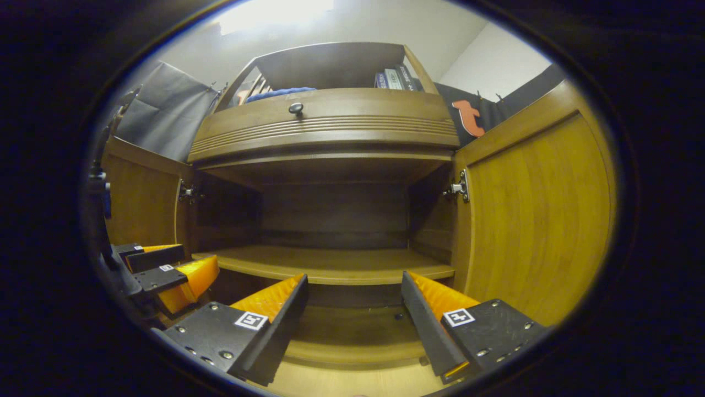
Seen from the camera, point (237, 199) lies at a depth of 48 cm.
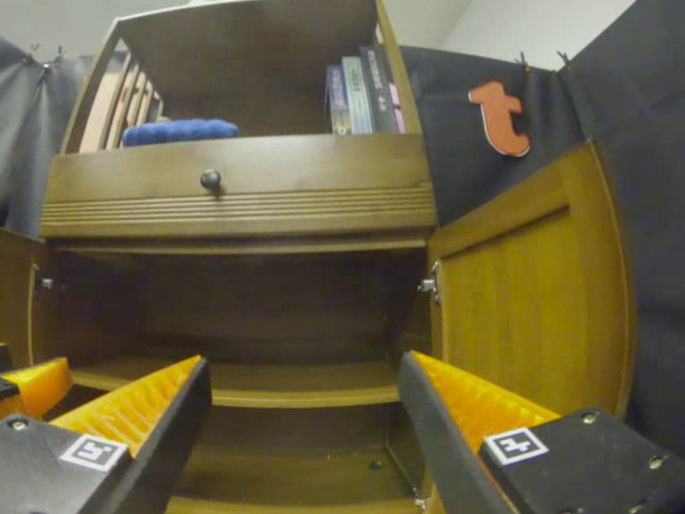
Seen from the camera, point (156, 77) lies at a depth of 77 cm.
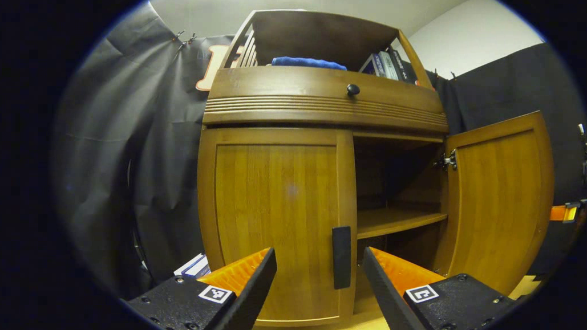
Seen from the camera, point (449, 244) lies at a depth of 28 cm.
